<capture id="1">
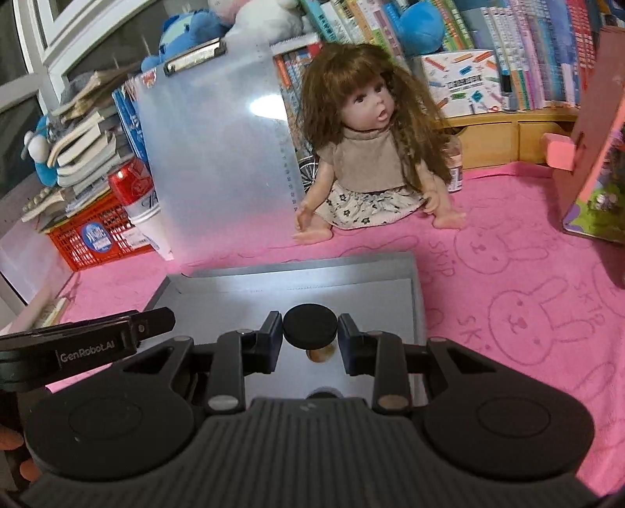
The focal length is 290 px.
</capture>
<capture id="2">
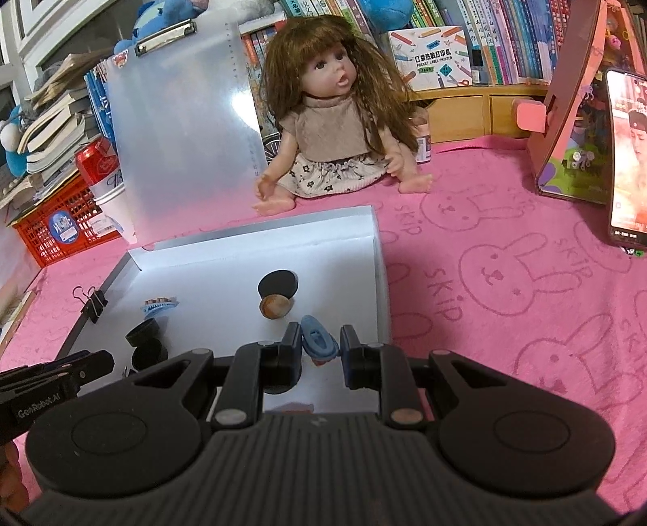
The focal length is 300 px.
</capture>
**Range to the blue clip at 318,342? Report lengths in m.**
about 0.127 meters

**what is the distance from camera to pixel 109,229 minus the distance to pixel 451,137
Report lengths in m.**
about 0.067 meters

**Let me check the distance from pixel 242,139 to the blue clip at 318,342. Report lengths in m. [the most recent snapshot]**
about 0.326 meters

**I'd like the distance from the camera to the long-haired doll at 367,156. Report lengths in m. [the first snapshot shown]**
about 0.329 meters

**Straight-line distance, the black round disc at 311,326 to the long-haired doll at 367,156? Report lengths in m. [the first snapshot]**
about 0.257 meters

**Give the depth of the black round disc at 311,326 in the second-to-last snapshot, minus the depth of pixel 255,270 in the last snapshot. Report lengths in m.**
-0.148 meters

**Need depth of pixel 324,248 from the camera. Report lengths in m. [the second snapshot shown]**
about 0.275 meters

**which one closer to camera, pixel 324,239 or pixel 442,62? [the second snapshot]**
pixel 324,239

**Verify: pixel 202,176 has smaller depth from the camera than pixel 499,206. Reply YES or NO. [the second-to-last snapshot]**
NO

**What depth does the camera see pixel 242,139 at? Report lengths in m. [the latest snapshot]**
about 0.369 meters

